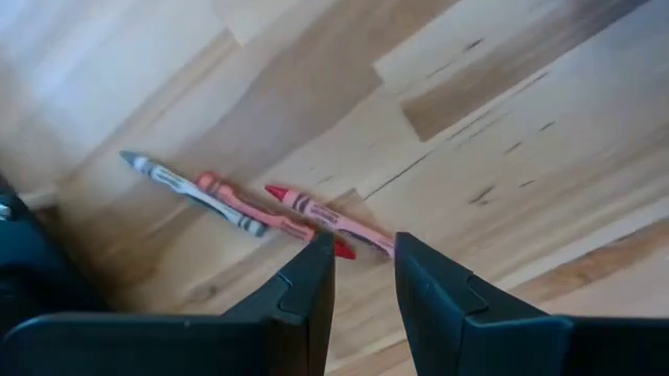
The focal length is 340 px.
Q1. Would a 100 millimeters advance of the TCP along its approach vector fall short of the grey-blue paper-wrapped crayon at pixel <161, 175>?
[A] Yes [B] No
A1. [B]

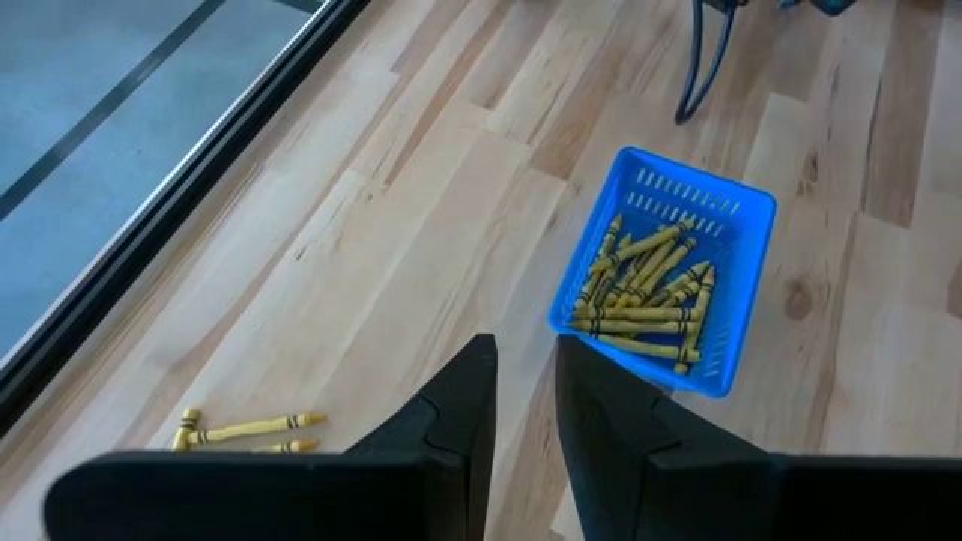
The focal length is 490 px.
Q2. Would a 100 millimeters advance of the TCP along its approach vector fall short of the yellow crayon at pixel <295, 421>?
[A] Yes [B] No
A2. [A]

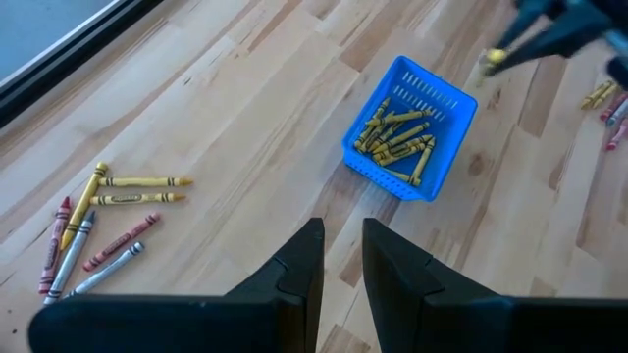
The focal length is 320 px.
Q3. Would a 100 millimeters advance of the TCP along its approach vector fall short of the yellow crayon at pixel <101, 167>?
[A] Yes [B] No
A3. [A]

